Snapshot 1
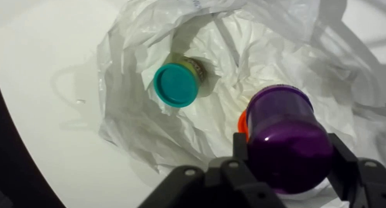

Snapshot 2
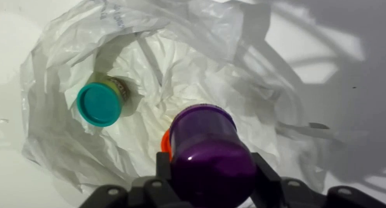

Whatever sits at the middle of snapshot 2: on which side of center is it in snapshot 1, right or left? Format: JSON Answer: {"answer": "right"}
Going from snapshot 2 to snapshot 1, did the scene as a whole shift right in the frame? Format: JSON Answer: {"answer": "yes"}
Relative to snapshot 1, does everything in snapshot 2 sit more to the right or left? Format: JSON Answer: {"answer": "left"}
